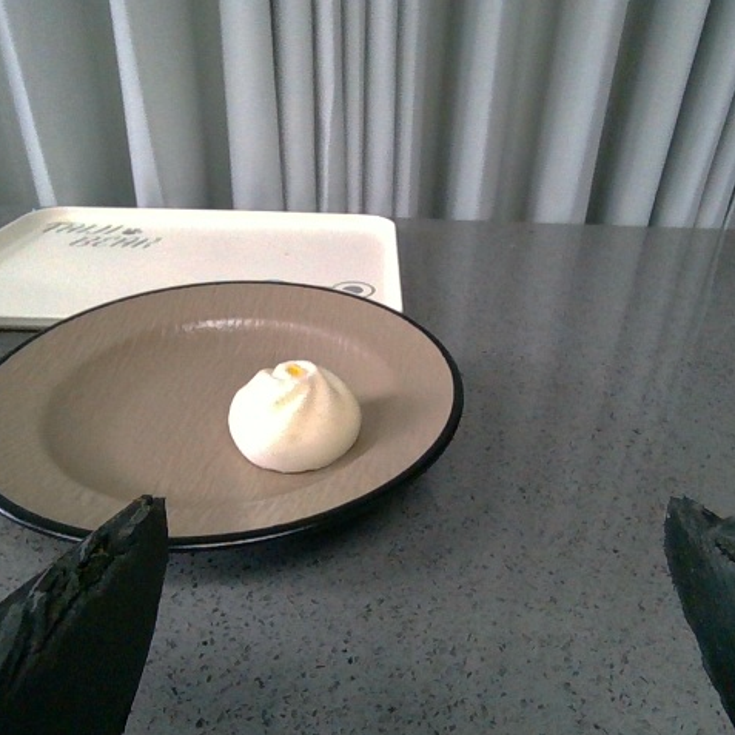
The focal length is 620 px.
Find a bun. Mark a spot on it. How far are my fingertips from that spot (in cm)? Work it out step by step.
Where the fingertips would meet: pixel (401, 515), depth ≈ 10.0 cm
Bun: pixel (296, 416), depth ≈ 25.4 cm
Forward = object depth − fingertip depth = 25.4 − 10.0 = 15.4 cm
Right of the fingertips ≈ -3.1 cm
Down from the fingertips ≈ -0.6 cm
Distance = √(forward² + right² + down²) = √(15.4² + (-3.1)² + (-0.6)²) = 15.7 cm
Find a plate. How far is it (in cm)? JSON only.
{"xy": [91, 416], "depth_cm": 29.6}
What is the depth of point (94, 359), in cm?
32.2
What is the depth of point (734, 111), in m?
0.62
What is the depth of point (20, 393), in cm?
28.0
